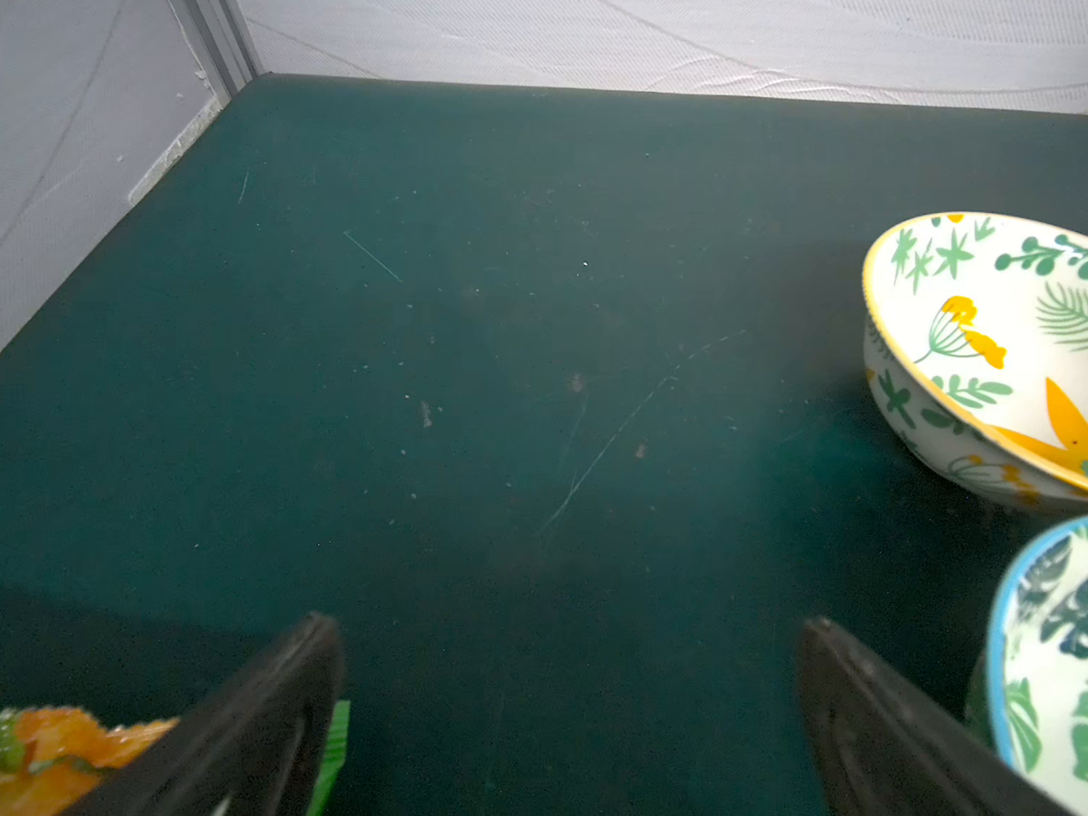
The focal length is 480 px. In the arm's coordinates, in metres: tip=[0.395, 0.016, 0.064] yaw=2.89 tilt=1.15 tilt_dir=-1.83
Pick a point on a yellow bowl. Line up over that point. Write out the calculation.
Yellow bowl: at (1063, 377)
Where the gripper would land: (565, 691)
Error right in the picture ≈ 0.192 m
Error up in the picture ≈ 0.096 m
Picture right, in the arm's axes = (cos(yaw), sin(yaw)) = (cos(2.89), sin(2.89)) = (-0.969, 0.249)
Picture up, in the arm's axes = (-sin(yaw), cos(yaw)) = (-0.249, -0.969)
Move = error right × picture right + error up × picture up = 0.192 × (-0.969, 0.249) + 0.096 × (-0.249, -0.969) = (-0.210, -0.045) m
Target = tip + move = (0.395, 0.016) + (-0.210, -0.045) = (0.185, -0.029) m
Distance to move = √((-0.210)² + (-0.045)²) = 0.215 m
Lined up before the move (within 0.02 m)? 0.215 ≥ 0.02, so no
